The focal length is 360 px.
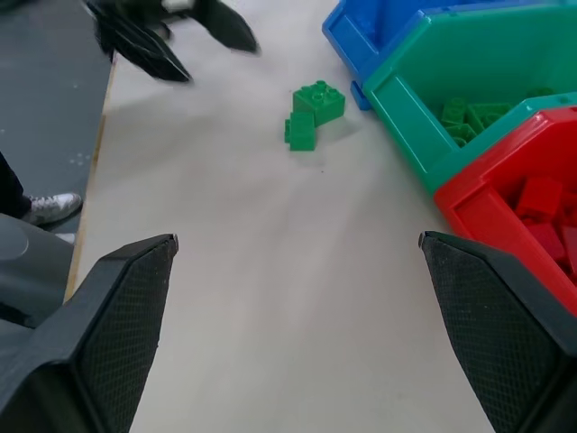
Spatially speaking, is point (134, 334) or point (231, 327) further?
point (231, 327)

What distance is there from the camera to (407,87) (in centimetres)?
25.4

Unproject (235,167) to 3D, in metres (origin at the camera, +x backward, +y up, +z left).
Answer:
(-0.283, 0.038, 0.038)

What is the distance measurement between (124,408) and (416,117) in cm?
23.6

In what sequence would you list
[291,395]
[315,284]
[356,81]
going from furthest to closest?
[356,81] → [315,284] → [291,395]

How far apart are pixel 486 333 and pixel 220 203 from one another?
207 mm

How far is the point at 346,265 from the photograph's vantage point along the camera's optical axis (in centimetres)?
21.9

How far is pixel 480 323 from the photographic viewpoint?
7.4cm

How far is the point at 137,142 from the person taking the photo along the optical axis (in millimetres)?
301

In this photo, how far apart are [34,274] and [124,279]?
410mm

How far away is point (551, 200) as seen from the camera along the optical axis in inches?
7.44

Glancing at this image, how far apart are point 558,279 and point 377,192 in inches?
4.76

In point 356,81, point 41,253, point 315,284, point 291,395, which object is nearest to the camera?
point 291,395

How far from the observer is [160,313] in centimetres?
8.7

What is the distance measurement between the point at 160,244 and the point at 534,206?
0.19 m

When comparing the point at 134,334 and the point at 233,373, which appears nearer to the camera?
the point at 134,334

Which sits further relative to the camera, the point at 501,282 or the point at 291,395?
the point at 291,395

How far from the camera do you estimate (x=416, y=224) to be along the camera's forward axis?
9.29 inches

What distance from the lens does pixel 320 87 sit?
0.31m

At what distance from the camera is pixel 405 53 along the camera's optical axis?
26.2 cm

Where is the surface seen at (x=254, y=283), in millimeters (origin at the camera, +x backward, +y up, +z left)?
(-215, -41, 17)

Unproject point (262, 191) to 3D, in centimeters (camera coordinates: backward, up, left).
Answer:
(-26.4, 1.8, 1.5)

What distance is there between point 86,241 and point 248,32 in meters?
0.20
